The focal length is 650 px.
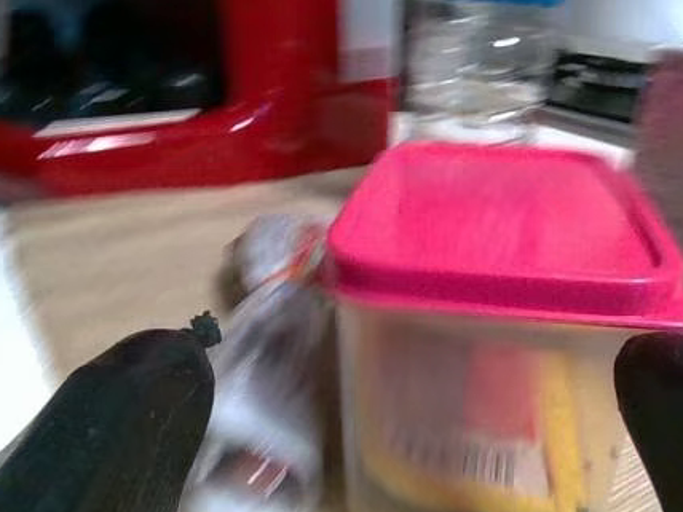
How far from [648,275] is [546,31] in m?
0.19

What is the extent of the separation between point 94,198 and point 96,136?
0.098 ft

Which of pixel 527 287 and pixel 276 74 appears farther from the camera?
pixel 276 74

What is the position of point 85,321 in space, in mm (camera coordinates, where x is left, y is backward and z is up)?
(89, -228, -23)

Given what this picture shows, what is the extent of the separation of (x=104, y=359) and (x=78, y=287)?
181 millimetres

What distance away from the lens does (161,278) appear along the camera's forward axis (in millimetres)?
255

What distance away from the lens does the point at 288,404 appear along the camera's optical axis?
0.14 meters

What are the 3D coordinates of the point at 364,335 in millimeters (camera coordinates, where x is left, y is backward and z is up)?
(-4, -124, -15)

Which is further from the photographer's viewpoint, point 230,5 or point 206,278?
point 230,5

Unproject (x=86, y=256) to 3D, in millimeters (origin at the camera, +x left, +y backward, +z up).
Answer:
(105, -273, 0)

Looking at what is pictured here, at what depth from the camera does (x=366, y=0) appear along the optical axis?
369 mm

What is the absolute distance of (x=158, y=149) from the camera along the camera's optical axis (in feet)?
1.08

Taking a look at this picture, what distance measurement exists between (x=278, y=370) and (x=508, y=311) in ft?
0.20

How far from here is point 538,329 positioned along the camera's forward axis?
0.11 meters

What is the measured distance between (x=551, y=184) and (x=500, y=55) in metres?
0.13

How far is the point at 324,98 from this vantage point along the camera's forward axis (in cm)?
37.2

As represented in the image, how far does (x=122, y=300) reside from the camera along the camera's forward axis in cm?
23.9

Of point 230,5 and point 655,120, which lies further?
point 230,5

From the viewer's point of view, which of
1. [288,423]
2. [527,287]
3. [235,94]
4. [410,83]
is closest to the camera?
[527,287]

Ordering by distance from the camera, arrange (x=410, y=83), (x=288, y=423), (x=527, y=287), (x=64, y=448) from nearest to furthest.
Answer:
(x=64, y=448)
(x=527, y=287)
(x=288, y=423)
(x=410, y=83)

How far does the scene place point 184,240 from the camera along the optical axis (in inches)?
11.34

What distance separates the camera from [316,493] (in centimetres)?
14.6

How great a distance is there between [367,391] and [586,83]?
0.50m
